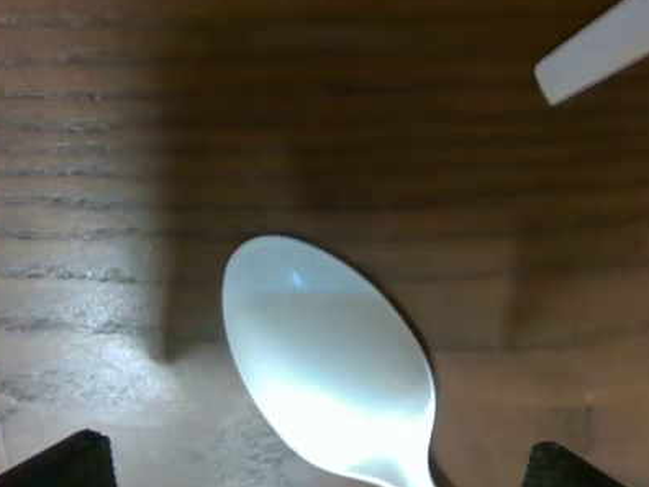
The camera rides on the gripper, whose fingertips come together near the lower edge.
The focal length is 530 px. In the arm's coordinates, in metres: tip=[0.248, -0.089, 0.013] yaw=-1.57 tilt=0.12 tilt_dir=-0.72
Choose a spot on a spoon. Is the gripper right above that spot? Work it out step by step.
Spoon: pixel (331, 366)
Spot straight below the gripper: (305, 402)
Error right in the picture ≈ 0.006 m
Error up in the picture ≈ 0.009 m
Picture right, in the arm's axes = (cos(yaw), sin(yaw)) = (cos(-1.57), sin(-1.57)) = (0.001, -1.000)
Picture up, in the arm's axes = (-sin(yaw), cos(yaw)) = (1.000, 0.001)
Move = error right × picture right + error up × picture up = 0.006 × (0.001, -1.000) + 0.009 × (1.000, 0.001) = (0.009, -0.006) m
New position = tip + move = (0.248, -0.089) + (0.009, -0.006) = (0.257, -0.095) m
Length of the move = √(0.009² + (-0.006)²) = 0.011 m
Lined up (within 0.02 m)? 0.011 < 0.02, so yes
